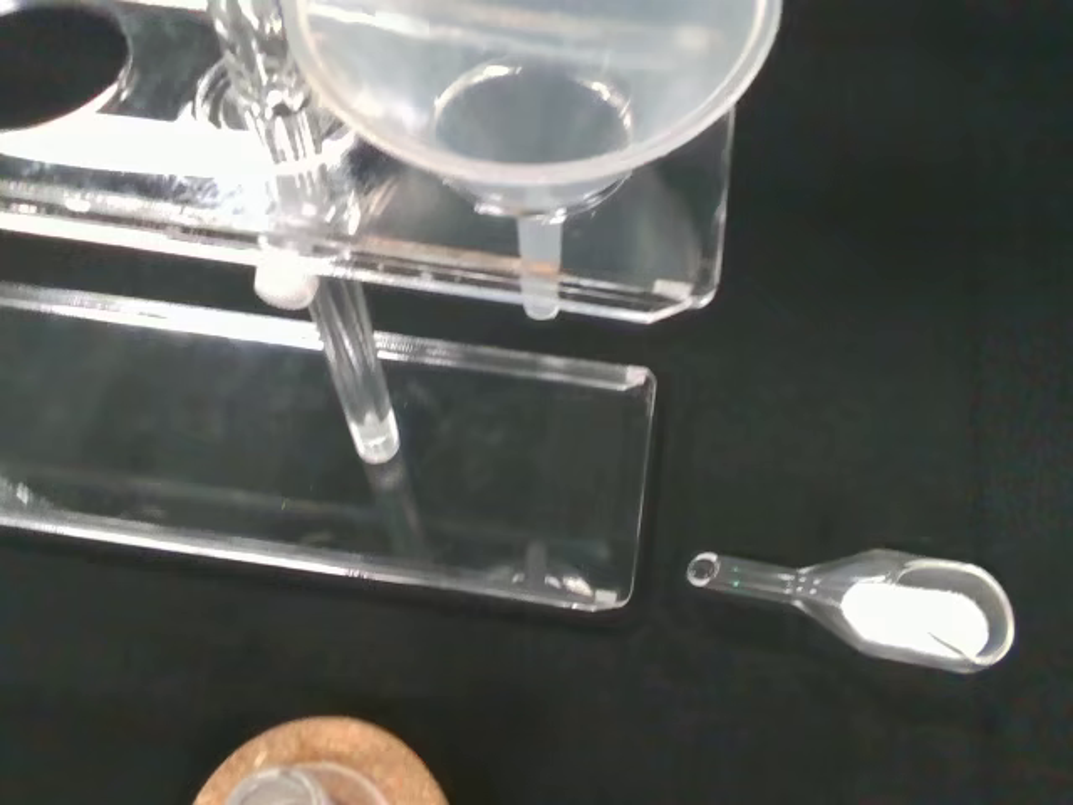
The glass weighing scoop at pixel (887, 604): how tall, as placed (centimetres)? 1.8cm
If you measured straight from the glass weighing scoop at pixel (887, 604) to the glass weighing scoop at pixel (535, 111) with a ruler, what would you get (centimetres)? 21.4cm
